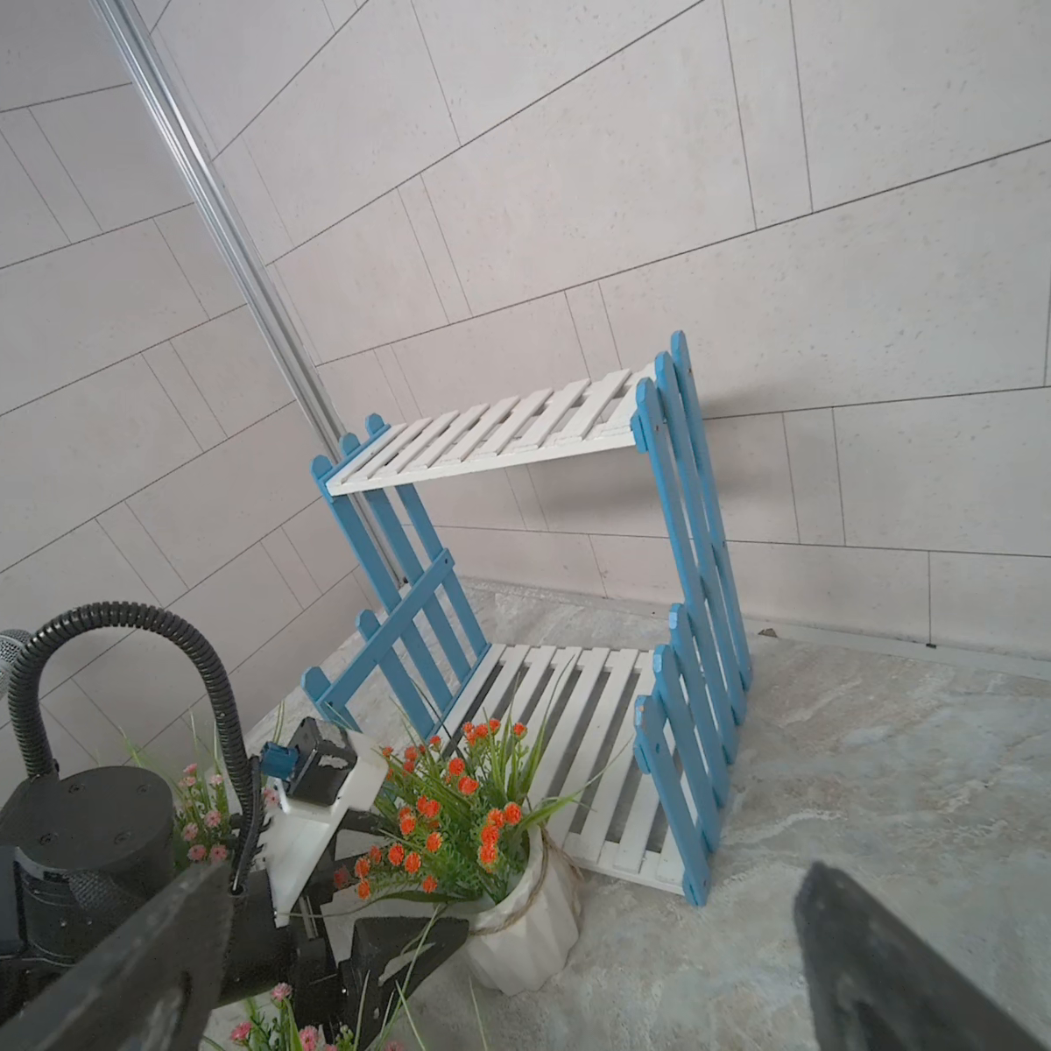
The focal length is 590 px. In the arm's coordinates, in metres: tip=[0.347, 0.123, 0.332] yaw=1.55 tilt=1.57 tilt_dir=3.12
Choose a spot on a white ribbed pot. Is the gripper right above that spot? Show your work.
White ribbed pot: at (522, 935)
Where the gripper would land: below the picture
Offset right in the picture ≈ -0.094 m
Offset up in the picture ≈ 0.172 m
Picture right, in the arm's axes = (cos(yaw), sin(yaw)) = (cos(1.55), sin(1.55)) = (0.021, 1.000)
Picture up, in the arm's axes = (-sin(yaw), cos(yaw)) = (-1.000, 0.021)
Move = offset right × picture right + offset up × picture up = -0.094 × (0.021, 1.000) + 0.172 × (-1.000, 0.021) = (-0.174, -0.090) m
Target = tip + move = (0.347, 0.123) + (-0.174, -0.090) = (0.173, 0.033) m
Length of the move = √((-0.174)² + (-0.090)²) = 0.196 m
Lined up (within 0.02 m)? 0.196 ≥ 0.02, so no
